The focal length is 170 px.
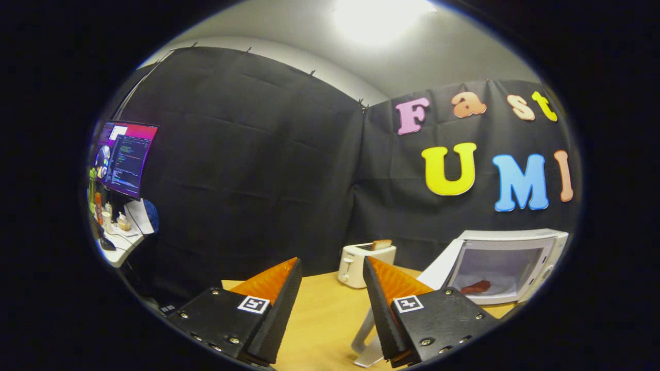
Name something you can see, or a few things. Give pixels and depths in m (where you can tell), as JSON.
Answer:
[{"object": "food", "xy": [475, 287]}, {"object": "microwave", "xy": [508, 266]}, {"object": "desk", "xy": [324, 314], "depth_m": 0.314}]

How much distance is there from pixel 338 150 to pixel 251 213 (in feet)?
2.287

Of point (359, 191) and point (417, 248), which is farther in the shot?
point (359, 191)

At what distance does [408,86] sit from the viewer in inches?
75.73

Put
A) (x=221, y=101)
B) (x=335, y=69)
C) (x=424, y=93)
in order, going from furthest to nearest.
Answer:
1. (x=335, y=69)
2. (x=424, y=93)
3. (x=221, y=101)

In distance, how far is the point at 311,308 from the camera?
340mm

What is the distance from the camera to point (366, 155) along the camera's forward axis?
1.128 meters

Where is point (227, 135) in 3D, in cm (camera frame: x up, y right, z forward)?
(31.5, -52.3, 65.1)

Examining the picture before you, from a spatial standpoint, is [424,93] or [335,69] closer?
[424,93]

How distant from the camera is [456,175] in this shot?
26.78 inches

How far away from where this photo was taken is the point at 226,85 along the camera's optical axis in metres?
0.607

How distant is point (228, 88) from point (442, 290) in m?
1.120

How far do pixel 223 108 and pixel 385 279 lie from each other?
3.206ft

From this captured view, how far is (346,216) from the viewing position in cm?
105.2

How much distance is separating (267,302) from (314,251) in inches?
35.91

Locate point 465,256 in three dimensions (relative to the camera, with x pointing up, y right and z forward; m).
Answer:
(-0.159, 0.280, 0.255)

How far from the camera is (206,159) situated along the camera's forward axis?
59.1 centimetres

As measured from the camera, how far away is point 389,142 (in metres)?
1.047
